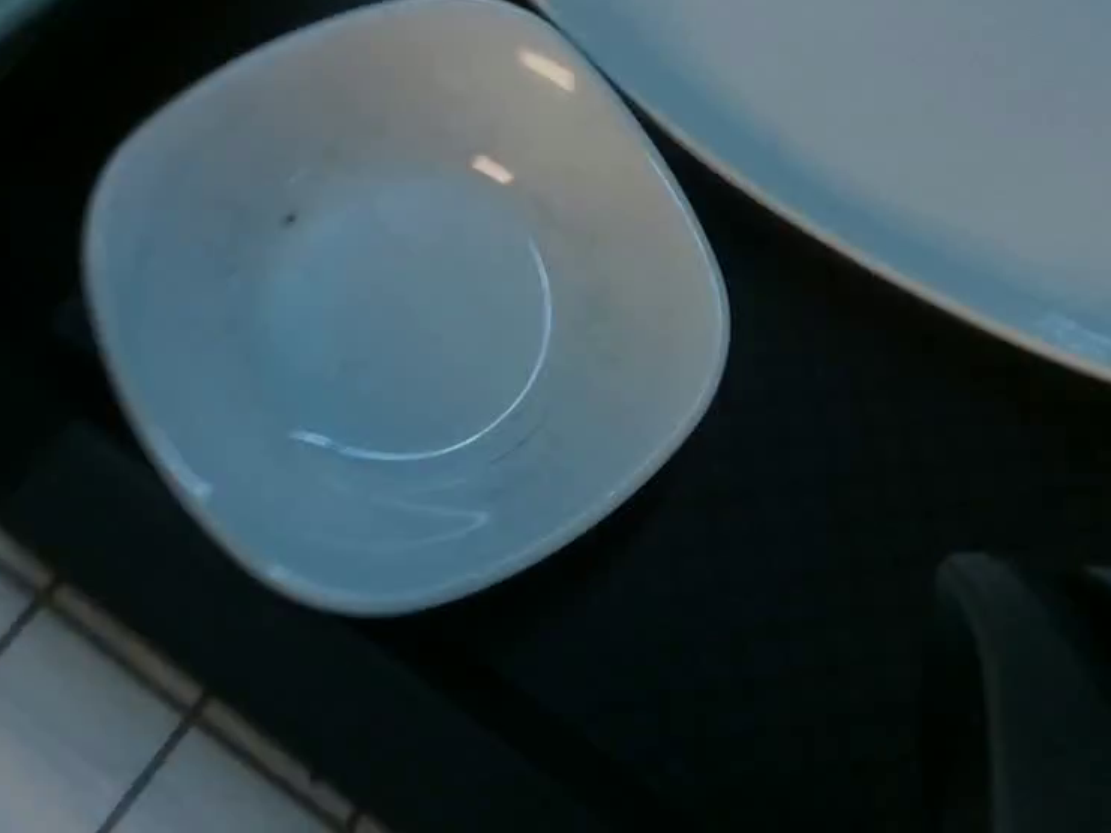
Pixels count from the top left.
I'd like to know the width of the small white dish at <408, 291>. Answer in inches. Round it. 5 inches
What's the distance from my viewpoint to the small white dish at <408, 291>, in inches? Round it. 12 inches
